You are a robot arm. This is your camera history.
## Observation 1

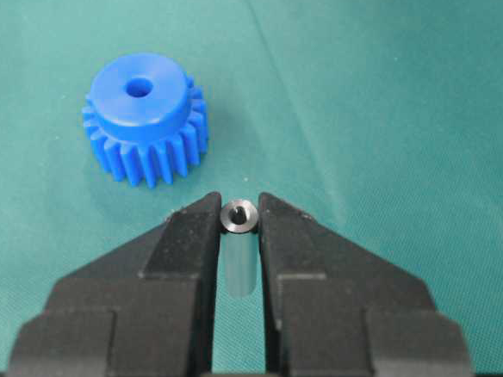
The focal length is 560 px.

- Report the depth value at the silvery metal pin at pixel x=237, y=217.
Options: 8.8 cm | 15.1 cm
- 15.1 cm
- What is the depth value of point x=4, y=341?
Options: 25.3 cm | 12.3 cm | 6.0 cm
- 25.3 cm
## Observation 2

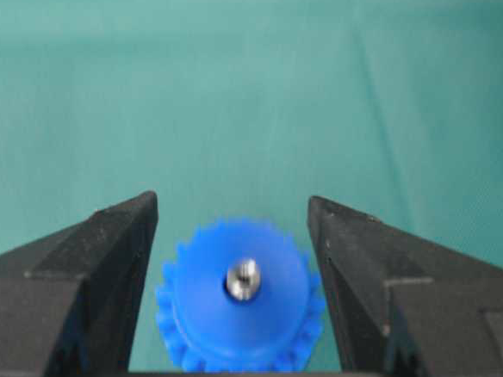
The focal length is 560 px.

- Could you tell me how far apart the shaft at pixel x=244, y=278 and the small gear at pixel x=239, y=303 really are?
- 0.9 cm.
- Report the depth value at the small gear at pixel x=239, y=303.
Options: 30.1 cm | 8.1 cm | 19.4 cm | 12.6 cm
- 19.4 cm
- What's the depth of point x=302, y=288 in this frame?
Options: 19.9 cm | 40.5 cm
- 19.9 cm
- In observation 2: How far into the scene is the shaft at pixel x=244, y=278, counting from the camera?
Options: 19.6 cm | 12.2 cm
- 19.6 cm
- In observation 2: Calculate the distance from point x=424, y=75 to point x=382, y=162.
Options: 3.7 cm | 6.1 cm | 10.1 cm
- 6.1 cm
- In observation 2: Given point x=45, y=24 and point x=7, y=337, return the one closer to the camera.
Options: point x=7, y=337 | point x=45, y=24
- point x=7, y=337
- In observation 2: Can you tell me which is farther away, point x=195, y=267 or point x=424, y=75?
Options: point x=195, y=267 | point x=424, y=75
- point x=424, y=75
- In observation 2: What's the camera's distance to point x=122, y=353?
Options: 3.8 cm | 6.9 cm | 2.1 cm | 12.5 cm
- 12.5 cm
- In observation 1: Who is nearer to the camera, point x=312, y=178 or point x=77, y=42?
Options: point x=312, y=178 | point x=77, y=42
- point x=312, y=178
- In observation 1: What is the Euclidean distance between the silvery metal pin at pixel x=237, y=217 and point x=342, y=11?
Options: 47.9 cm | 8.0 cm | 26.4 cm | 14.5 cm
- 26.4 cm
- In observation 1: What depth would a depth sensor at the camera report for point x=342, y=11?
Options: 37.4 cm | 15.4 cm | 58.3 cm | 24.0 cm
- 37.4 cm
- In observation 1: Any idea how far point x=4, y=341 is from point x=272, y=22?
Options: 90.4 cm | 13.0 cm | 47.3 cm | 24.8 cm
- 24.8 cm
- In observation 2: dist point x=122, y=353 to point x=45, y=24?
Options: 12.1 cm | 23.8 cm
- 23.8 cm
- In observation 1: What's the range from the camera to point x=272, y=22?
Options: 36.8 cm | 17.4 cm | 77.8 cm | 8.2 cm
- 36.8 cm
